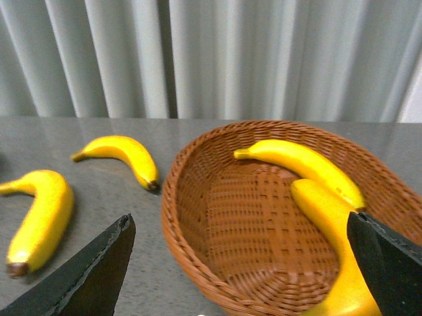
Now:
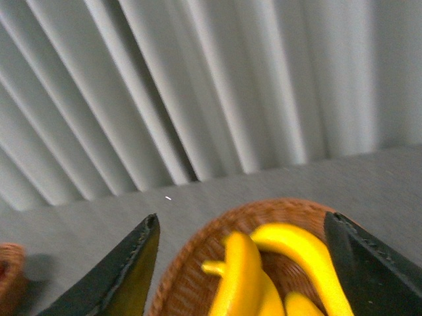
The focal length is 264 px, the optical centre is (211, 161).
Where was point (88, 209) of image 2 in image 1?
[44, 123]
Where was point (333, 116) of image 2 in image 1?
[310, 86]
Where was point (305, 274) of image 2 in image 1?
[296, 179]
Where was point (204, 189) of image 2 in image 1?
[185, 124]
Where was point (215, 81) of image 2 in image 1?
[227, 19]
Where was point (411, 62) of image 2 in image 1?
[378, 54]
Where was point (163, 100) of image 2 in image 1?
[171, 23]
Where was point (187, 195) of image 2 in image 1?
[167, 126]
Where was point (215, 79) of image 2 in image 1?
[228, 17]
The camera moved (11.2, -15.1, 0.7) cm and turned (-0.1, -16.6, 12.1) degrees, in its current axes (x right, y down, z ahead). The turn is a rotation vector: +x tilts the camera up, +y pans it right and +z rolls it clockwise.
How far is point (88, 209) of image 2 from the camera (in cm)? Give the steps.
In image 1: (44, 123)
Lens distortion: small
With the camera's turn undone = (44, 123) rotated by (0.1, 16.6, -12.1) degrees = (133, 151)
Parallax in y = 151 − 209 = -58 px
Pixels from centre = 151 − 161 = -10 px
Depth = (focal length × move down − pixels from centre × move ahead) ÷ parallax = (264 × (-15.1) − (-10) × 0.7) ÷ (-58) = (-3986.4 − (-7)) ÷ (-58) = -3979.4 ÷ (-58) = 68.6 cm
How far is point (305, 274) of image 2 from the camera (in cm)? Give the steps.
In image 1: (296, 179)
Lens distortion: small
With the camera's turn undone = (296, 179) rotated by (0.1, 16.6, -12.1) degrees = (394, 151)
Parallax in y = 151 − 274 = -123 px
Pixels from centre = 151 − 161 = -10 px
Depth = (focal length × move down − pixels from centre × move ahead) ÷ parallax = (264 × (-15.1) − (-10) × 0.7) ÷ (-123) = (-3986.4 − (-7)) ÷ (-123) = -3979.4 ÷ (-123) = 32.4 cm
